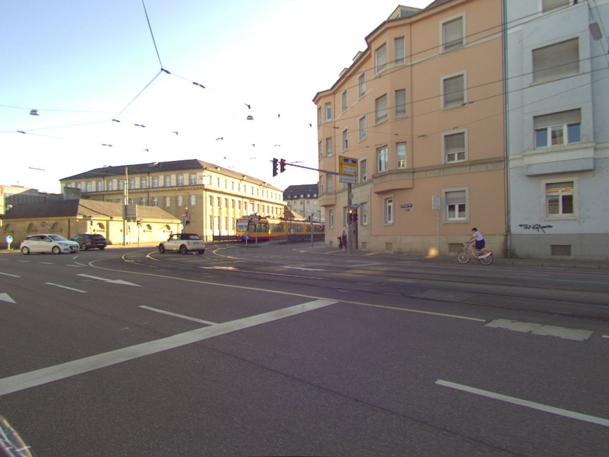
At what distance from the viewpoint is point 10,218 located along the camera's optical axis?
157ft

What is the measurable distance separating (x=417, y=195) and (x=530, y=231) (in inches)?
259

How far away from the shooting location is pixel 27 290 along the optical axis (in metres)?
9.93

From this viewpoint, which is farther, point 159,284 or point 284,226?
point 284,226

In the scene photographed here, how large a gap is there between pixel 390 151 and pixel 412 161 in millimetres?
1593

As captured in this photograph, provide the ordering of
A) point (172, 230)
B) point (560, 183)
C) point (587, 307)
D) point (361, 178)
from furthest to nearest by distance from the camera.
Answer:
1. point (172, 230)
2. point (361, 178)
3. point (560, 183)
4. point (587, 307)

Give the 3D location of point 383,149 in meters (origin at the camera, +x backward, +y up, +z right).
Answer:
(-26.03, 5.27, 5.36)

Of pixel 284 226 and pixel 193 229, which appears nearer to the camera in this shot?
pixel 284 226

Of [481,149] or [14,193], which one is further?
[14,193]

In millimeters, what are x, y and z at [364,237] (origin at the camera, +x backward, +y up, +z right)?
(-30146, -661, 4761)

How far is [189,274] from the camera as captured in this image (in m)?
13.5

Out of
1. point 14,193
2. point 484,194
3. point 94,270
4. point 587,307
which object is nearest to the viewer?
point 587,307

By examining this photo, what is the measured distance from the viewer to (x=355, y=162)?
87.5ft

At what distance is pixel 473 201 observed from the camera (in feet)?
73.0

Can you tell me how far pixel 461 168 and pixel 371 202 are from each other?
7864mm

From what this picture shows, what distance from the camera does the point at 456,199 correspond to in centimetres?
2307

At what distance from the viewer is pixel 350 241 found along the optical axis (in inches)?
1049

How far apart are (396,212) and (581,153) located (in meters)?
10.3

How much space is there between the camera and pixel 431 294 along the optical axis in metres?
8.82

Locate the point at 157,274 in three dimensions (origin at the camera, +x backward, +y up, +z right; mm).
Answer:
(-13467, -1591, -5293)

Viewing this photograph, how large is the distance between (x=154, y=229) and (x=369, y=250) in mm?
39432

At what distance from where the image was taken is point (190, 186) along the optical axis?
7095cm

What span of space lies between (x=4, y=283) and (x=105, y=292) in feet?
15.0
